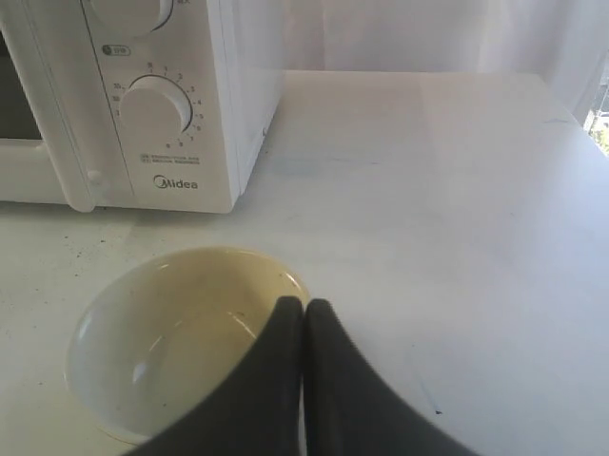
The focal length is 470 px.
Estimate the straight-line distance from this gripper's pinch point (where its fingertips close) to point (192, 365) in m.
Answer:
0.197

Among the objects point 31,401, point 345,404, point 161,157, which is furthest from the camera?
point 161,157

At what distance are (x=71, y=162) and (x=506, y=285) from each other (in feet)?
1.108

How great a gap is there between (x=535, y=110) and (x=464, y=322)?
384mm

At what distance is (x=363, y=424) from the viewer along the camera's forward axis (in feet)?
0.218

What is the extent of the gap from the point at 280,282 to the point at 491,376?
13.9cm

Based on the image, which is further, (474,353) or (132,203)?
(132,203)

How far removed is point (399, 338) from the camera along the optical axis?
310mm

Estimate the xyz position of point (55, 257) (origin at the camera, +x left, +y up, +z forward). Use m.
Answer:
(0.200, -0.040, 0.381)

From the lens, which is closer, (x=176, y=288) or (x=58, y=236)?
(x=176, y=288)

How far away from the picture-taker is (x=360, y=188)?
45.7cm

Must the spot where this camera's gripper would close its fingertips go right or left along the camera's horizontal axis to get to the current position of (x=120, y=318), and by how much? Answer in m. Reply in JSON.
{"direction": "left", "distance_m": 0.106}

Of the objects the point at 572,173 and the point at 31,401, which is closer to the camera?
the point at 31,401

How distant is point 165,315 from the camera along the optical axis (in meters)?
0.301

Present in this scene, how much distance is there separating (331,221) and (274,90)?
0.738 feet

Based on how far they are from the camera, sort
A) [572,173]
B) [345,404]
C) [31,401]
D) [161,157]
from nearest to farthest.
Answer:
[345,404] → [31,401] → [161,157] → [572,173]

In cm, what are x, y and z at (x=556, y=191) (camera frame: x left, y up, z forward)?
(-23.8, 1.6, 44.6)

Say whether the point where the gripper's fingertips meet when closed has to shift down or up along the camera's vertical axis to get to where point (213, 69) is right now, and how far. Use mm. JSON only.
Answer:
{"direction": "up", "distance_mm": 126}

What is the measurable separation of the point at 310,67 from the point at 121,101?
52.0 centimetres

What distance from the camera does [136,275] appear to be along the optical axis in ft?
0.926

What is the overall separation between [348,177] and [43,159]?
0.890 ft

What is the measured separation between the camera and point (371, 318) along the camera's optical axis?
1.062 ft

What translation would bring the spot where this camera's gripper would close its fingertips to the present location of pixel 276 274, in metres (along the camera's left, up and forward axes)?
(0.016, -0.009, 0.172)

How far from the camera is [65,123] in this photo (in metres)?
0.338

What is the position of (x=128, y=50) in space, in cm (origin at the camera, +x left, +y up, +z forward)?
(11.6, 10.4, 31.3)

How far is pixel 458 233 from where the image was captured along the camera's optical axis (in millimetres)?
397

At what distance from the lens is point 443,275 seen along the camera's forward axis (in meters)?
0.358
